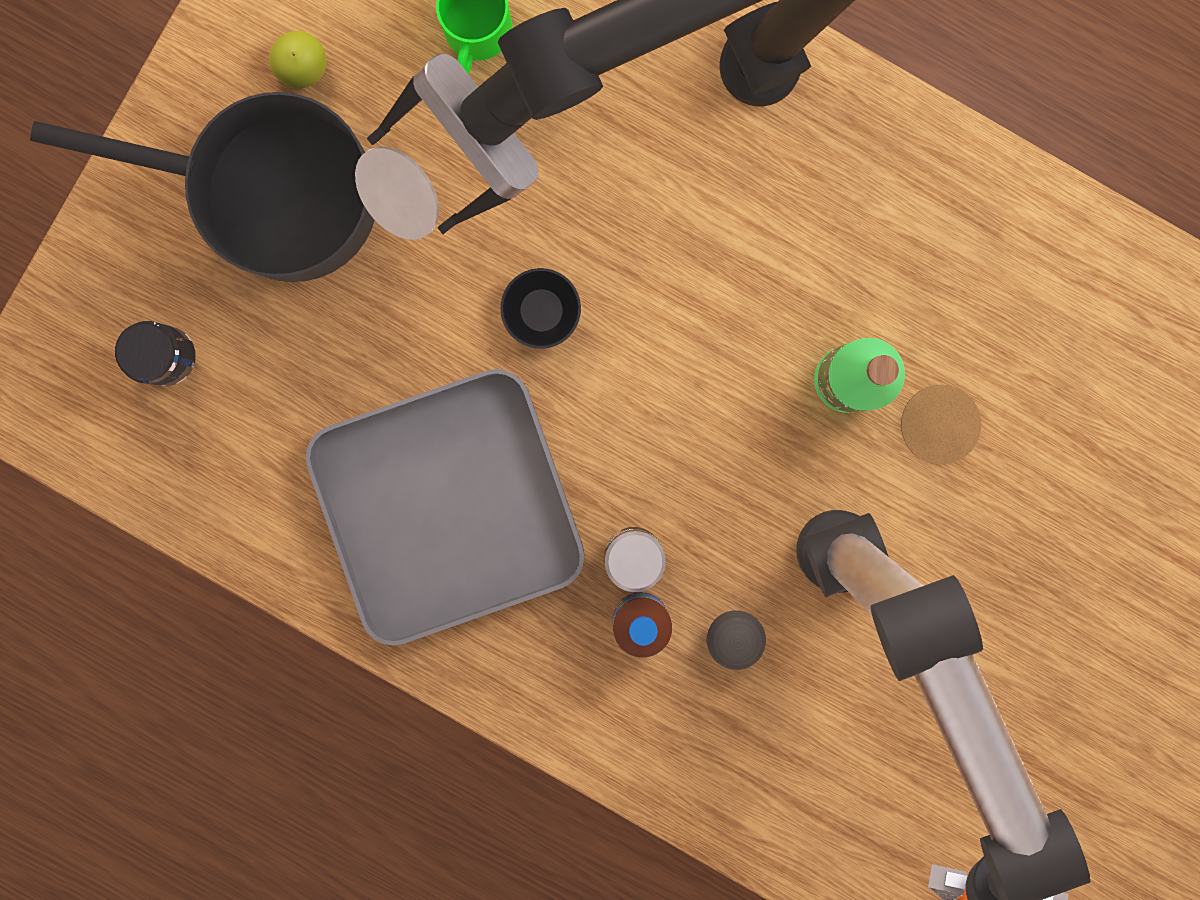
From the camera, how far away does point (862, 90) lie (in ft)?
7.69

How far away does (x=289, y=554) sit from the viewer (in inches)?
92.35

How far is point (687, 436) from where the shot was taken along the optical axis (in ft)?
7.69

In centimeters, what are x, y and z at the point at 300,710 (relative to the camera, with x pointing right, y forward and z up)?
(-46.3, 318.3, -40.2)

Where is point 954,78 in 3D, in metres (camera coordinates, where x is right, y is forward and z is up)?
(0.547, 3.179, 0.573)

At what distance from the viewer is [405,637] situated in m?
2.32

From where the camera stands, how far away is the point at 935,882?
6.750 feet

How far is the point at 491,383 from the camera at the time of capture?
7.684 ft

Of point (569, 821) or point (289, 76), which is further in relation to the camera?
point (569, 821)

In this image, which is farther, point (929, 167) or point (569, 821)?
point (569, 821)

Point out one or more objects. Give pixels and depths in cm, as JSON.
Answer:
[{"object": "jar", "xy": [155, 353], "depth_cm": 222.6}, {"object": "coaster", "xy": [397, 193], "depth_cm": 206.1}]

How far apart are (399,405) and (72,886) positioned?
1285mm

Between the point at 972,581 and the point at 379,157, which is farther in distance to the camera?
the point at 972,581

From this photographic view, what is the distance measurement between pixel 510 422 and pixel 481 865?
1.08 metres

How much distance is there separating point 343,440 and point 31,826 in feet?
3.89

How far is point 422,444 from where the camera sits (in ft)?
7.68

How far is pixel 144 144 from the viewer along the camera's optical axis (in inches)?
92.29

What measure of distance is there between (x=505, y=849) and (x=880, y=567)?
4.511 feet
